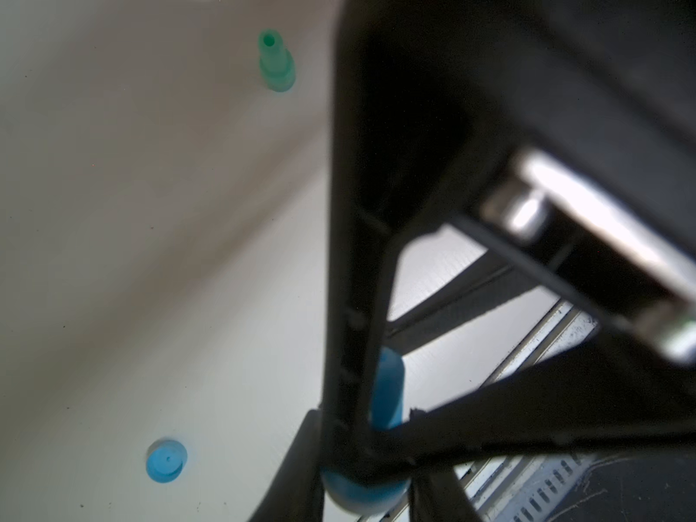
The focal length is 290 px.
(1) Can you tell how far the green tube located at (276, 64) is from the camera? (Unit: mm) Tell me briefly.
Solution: Roughly 219 mm.
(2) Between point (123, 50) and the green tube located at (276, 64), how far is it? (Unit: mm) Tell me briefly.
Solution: Looks like 114 mm.
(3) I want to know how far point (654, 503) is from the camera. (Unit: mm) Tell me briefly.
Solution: Maybe 272 mm.
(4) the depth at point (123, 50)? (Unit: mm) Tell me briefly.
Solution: About 227 mm from the camera.
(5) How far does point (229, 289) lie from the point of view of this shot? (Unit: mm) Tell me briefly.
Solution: Estimated at 237 mm.
